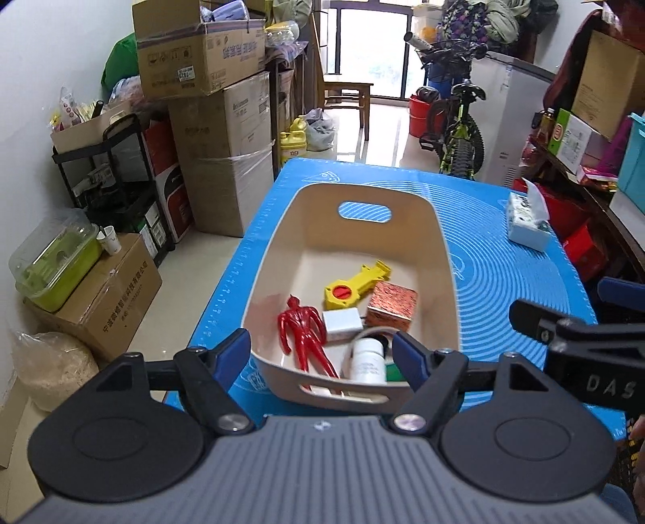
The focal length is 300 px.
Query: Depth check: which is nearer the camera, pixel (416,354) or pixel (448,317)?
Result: Pixel (416,354)
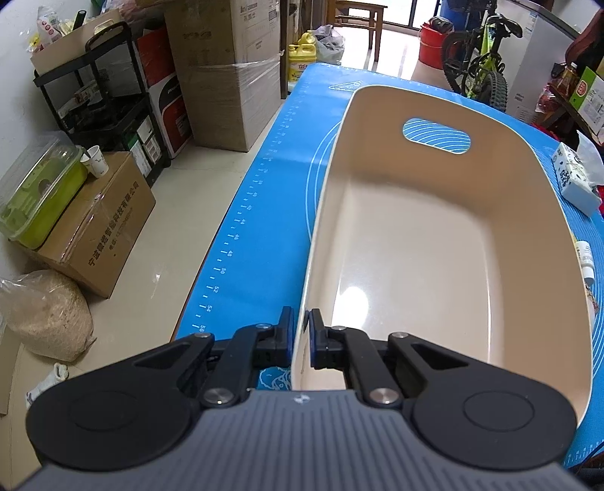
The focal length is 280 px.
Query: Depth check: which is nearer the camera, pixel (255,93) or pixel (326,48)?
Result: Pixel (255,93)
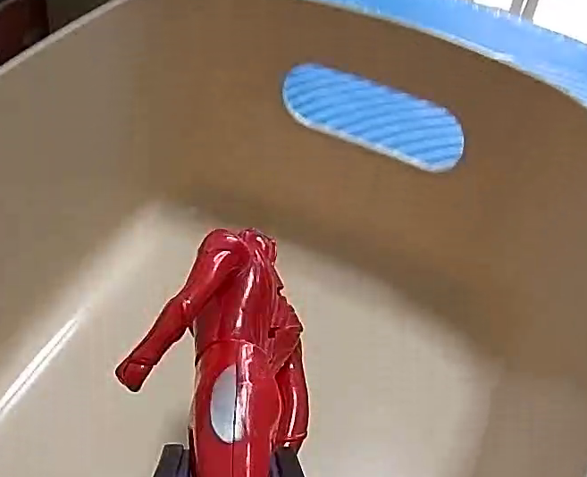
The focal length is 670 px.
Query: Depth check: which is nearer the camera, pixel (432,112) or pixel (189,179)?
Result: Pixel (189,179)
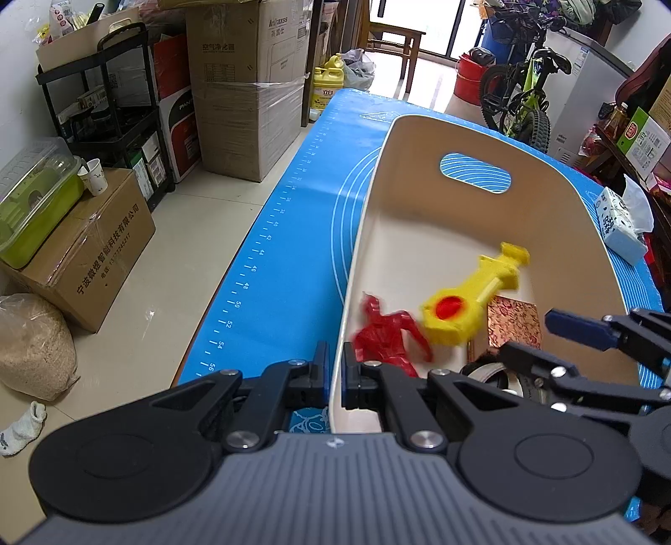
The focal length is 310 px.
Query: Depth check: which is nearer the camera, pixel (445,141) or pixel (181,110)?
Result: Pixel (445,141)
